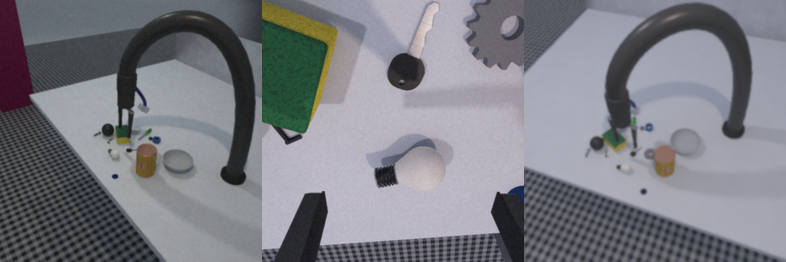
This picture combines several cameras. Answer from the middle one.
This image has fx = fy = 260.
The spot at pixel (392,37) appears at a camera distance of 6.4in.
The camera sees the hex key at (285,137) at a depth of 7.8in.
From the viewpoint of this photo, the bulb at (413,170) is 7.3in away.
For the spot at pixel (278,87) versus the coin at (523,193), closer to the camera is the spot at pixel (278,87).
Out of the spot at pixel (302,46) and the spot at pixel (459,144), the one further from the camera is the spot at pixel (459,144).
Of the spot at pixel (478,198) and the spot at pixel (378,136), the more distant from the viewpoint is the spot at pixel (478,198).
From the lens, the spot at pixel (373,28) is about 6.3in away.
